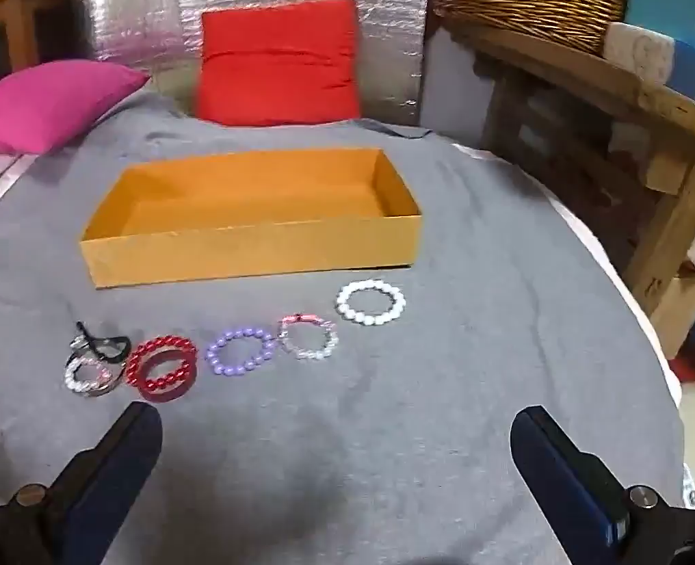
The point at (x=336, y=206) lies at roughly 55.9 cm from the camera.
The camera sees the point at (x=263, y=440) at a depth of 29.4 cm.
The point at (x=75, y=310) lies at roughly 38.6 cm from the camera.
In the real scene, the point at (x=453, y=369) and the point at (x=336, y=206) are separated by 29.1 cm, point to point.
The estimated depth of the point at (x=560, y=356) from the camera is 37.3 cm.
The point at (x=120, y=455) and the point at (x=173, y=363) are 28.0 cm apart.
The point at (x=173, y=363) appears at a camera distance of 34.0 cm.
